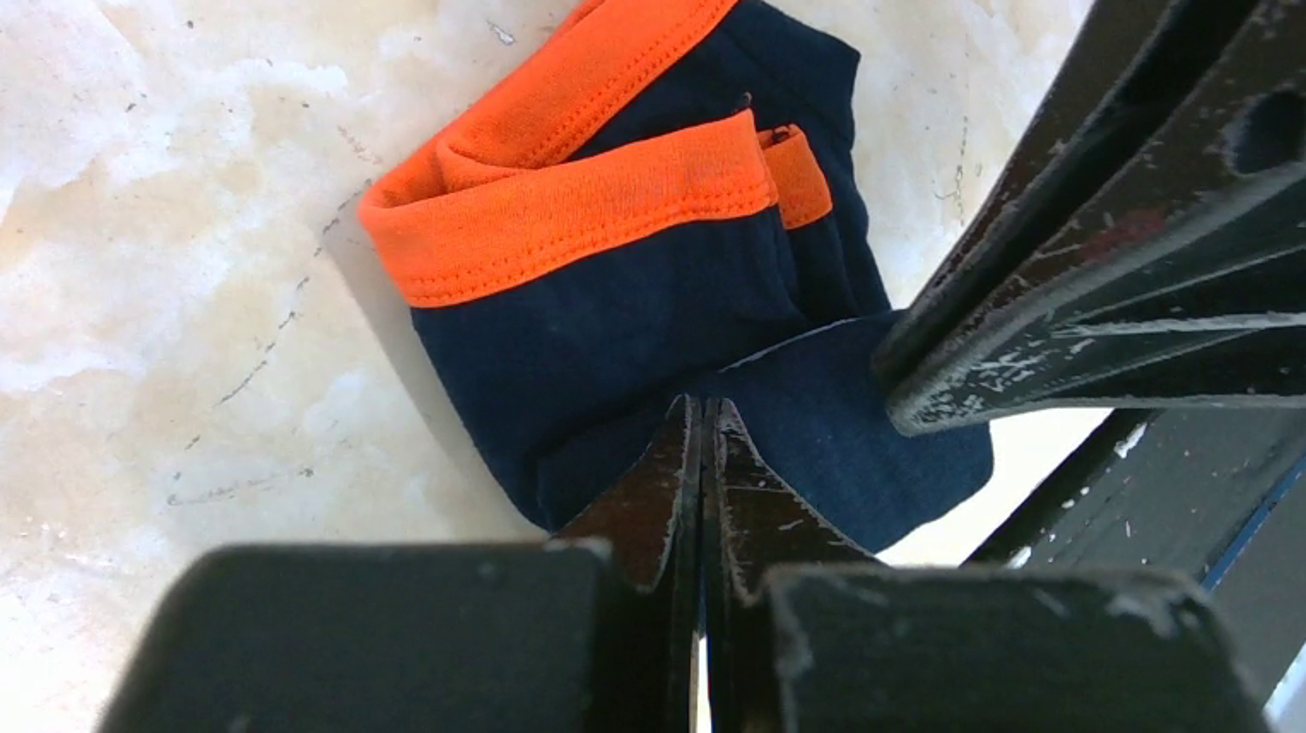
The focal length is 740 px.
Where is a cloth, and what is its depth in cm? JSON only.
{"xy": [617, 229], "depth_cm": 13.9}
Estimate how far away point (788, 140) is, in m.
0.158
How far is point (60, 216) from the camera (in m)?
0.124
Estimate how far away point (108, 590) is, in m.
0.125
